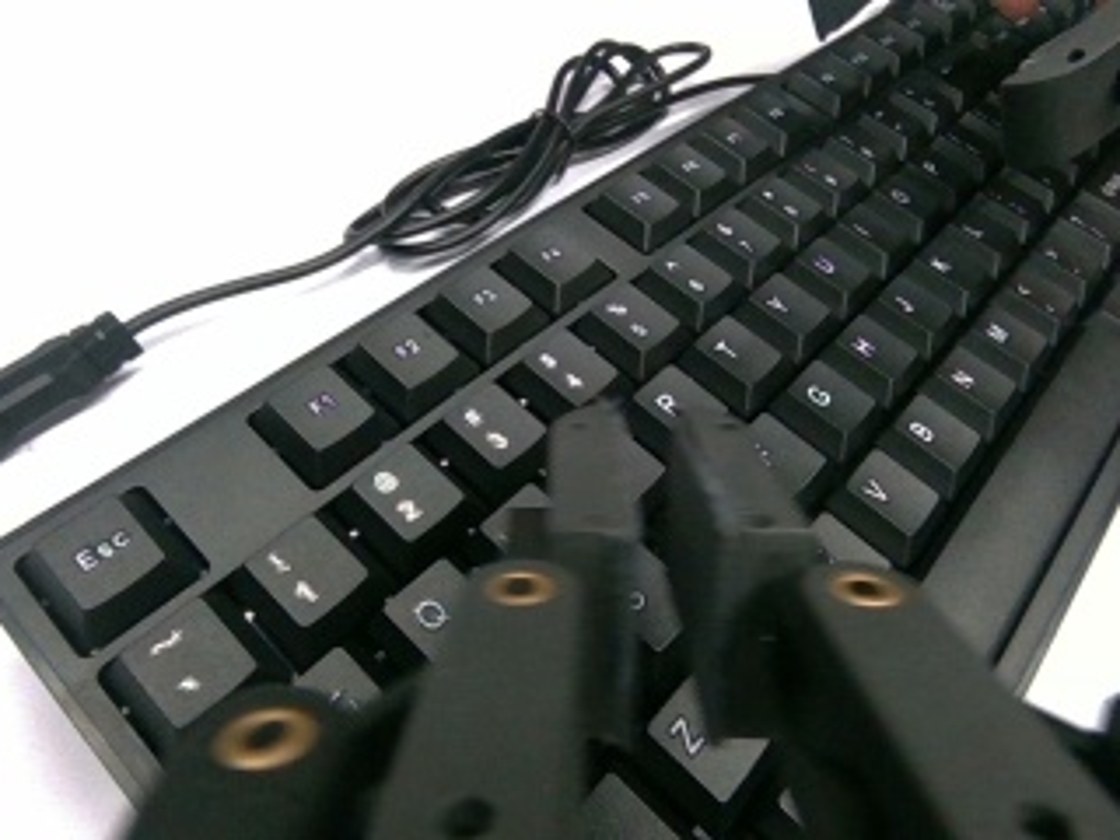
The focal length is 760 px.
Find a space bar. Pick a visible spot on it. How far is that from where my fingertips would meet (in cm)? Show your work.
Where the fingertips would meet: at (642, 470), depth ~ 11.4 cm
Space bar: at (981, 579), depth ~ 13.0 cm
Ahead = object depth - fingertip depth = 13.0 - 11.4 = 1.6 cm
Right of the fingertips ~ 6.0 cm
Down from the fingertips ~ 2.0 cm
Total distance = sqrt(ahead**2 + right**2 + down**2) = sqrt(1.6**2 + 6.0**2 + 2.0**2) = 6.5 cm
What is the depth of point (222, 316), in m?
0.164
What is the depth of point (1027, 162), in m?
0.198
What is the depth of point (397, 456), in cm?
12.5
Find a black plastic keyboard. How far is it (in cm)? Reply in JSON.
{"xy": [929, 306], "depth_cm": 16.6}
